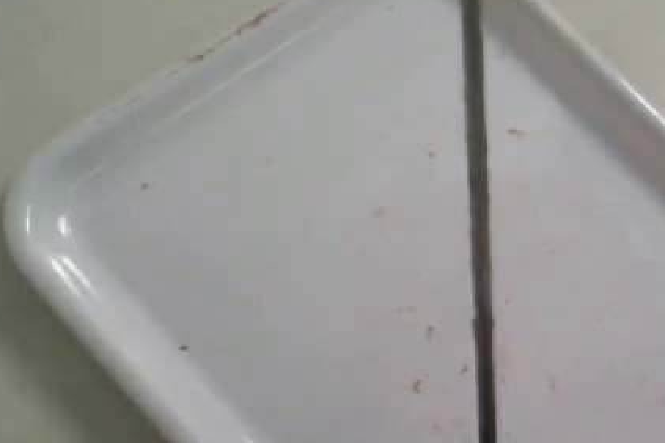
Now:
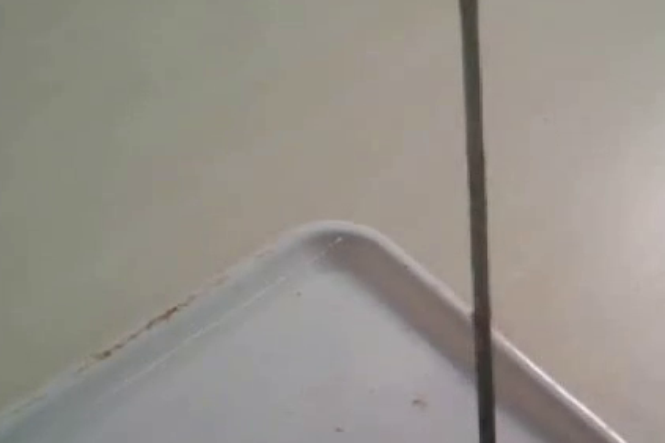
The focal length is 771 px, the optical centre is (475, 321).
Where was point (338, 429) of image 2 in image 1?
[433, 153]
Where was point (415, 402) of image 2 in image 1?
[512, 132]
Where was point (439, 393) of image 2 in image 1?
[537, 123]
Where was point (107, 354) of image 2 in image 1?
[199, 58]
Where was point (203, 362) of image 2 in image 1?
[295, 74]
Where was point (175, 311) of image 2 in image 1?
[264, 17]
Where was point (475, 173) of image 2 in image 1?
out of view
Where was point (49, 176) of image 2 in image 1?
out of view
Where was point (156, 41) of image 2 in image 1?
out of view
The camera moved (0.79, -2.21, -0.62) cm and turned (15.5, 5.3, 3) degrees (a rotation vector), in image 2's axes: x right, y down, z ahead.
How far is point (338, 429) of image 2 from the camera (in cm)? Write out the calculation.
Match in image 1: (433, 153)
Lens distortion: small
Corrected for the turn = (433, 153) rotated by (-15.5, -5.3, -3) degrees = (359, 368)
Disparity in y = 368 − 429 = -61 px
Pixels from centre = 368 − 321 = 47 px
Depth = (focal length × move down − pixels from centre × move ahead) / disparity = (771 × (-2.21) − 47 × (-0.62)) / (-61) = (-1703.91 − (-29.14)) / (-61) = -1674.77 / (-61) = 27.5 cm
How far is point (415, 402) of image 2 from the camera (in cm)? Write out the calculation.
Match in image 1: (512, 132)
Lens distortion: small
Corrected for the turn = (512, 132) rotated by (-15.5, -5.3, -3) degrees = (436, 344)
Disparity in y = 344 − 402 = -58 px
Pixels from centre = 344 − 321 = 23 px
Depth = (focal length × move down − pixels from centre × move ahead) / disparity = (771 × (-2.21) − 23 × (-0.62)) / (-58) = (-1703.91 − (-14.26)) / (-58) = -1689.65 / (-58) = 29.1 cm
